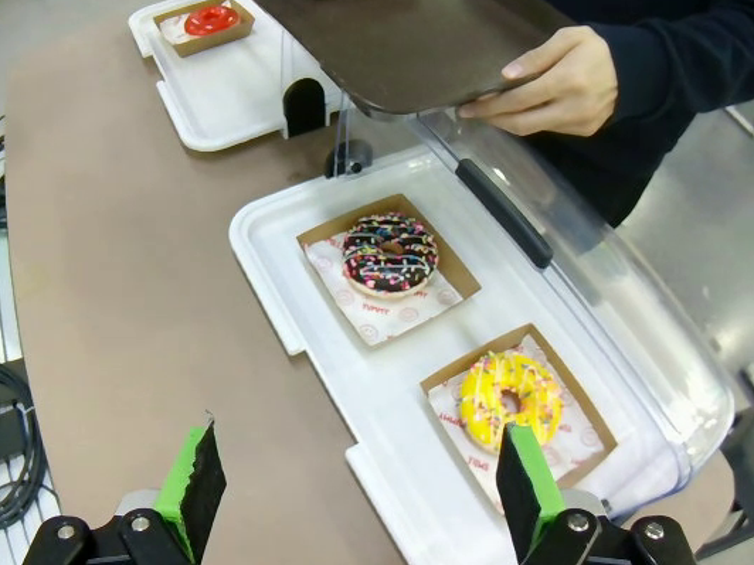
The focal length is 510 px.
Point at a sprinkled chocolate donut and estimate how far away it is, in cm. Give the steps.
Location: (391, 259)
Endpoints: (343, 255), (437, 255)
Size in pixels = 437 − 343 = 94 px
True size ≈ 9.1 cm
Depth = focal length × true size / size in pixels = 510 × 9.1 / 94 = 49.4 cm
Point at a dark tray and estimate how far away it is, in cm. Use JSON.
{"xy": [425, 44], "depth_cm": 40.4}
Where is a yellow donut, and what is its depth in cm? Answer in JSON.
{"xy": [510, 377], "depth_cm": 42.8}
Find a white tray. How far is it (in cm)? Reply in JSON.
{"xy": [451, 535], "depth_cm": 38.5}
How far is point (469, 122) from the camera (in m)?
0.398
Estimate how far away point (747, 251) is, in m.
1.763
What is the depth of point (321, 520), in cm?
39.7
